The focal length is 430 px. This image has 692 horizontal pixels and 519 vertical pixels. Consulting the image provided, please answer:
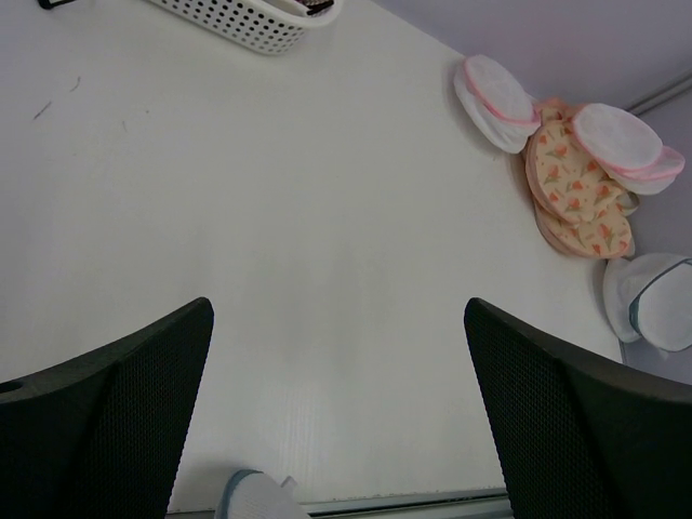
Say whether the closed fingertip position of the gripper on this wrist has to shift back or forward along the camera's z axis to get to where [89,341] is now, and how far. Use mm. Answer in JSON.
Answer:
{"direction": "forward", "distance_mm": 191}

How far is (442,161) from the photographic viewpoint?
0.64 m

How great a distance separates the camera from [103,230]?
0.37 metres

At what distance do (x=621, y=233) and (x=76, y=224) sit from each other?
812 mm

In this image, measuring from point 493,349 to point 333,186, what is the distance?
0.41 meters

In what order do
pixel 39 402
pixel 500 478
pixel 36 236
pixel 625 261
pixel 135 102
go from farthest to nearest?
pixel 625 261 → pixel 500 478 → pixel 135 102 → pixel 36 236 → pixel 39 402

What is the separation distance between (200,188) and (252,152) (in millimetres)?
77

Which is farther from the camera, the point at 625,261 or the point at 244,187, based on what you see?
the point at 625,261

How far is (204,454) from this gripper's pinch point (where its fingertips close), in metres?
0.28

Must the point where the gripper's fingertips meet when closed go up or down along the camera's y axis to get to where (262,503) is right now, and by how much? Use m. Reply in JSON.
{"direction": "down", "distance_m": 0.170}

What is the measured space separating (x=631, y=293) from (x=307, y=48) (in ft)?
2.11

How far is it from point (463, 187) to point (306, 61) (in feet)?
0.95

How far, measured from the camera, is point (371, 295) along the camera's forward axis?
19.63 inches

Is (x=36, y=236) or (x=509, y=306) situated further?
(x=509, y=306)

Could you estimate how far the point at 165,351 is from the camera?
4.42 inches

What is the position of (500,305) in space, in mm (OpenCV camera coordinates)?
(222, 63, 613)

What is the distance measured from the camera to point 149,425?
10.4 cm

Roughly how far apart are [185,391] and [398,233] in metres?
0.44

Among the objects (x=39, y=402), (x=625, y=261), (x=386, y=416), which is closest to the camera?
(x=39, y=402)

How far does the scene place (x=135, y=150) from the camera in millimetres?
401

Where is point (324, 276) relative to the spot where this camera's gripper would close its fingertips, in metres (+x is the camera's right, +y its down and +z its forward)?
(-0.021, -0.002, 0.323)

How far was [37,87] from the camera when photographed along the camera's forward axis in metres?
0.37

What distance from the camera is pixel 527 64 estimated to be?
2.600ft

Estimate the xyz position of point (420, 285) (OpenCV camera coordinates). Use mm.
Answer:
(93, 31, 543)

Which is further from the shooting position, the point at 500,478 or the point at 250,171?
the point at 500,478

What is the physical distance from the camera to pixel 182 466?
1.148ft

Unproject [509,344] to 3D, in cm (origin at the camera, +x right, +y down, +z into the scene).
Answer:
(4.4, 2.3, 11.6)
